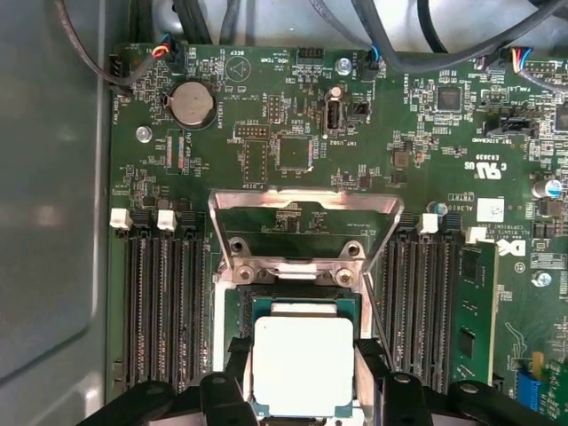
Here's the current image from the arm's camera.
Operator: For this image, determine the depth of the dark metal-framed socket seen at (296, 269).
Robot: 170mm
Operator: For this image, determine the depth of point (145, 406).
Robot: 92mm
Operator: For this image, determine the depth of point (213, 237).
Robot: 171mm
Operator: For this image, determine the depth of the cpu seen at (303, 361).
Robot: 145mm
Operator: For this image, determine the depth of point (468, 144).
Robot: 171mm
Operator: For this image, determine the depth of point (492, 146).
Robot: 171mm
